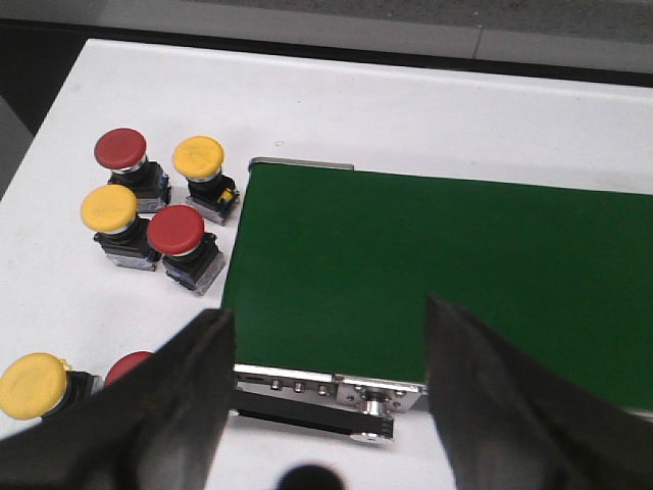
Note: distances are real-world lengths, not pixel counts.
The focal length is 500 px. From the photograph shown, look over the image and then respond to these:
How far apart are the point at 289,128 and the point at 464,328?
398 millimetres

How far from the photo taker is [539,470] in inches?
2.77

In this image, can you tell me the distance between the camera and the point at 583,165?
0.452m

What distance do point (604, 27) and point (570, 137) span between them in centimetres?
9.9

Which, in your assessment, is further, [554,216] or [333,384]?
[554,216]

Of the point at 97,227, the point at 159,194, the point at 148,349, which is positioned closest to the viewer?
the point at 97,227

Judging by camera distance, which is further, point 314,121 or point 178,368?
point 314,121

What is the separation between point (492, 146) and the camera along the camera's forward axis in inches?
18.27

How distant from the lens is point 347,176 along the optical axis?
0.368 metres

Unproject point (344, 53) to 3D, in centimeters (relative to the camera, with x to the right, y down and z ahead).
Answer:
(1.8, -17.6, 52.4)

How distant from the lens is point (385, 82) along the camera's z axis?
19.91 inches

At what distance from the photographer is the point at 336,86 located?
0.504m

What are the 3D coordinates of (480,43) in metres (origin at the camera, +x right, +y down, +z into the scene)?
(0.148, -0.173, 0.488)

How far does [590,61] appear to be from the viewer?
0.488 meters

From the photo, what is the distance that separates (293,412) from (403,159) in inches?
9.87

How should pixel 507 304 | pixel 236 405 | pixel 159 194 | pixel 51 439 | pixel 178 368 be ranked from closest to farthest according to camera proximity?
1. pixel 51 439
2. pixel 178 368
3. pixel 236 405
4. pixel 507 304
5. pixel 159 194

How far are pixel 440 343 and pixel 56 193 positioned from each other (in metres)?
0.429

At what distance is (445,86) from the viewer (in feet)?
1.648

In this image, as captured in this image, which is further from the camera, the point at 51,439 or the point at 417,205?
the point at 417,205

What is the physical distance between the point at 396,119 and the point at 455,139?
0.193ft

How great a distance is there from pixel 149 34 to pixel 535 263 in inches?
17.91

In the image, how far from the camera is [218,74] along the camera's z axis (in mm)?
516

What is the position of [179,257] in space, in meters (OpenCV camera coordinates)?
(-0.104, 0.025, 0.353)
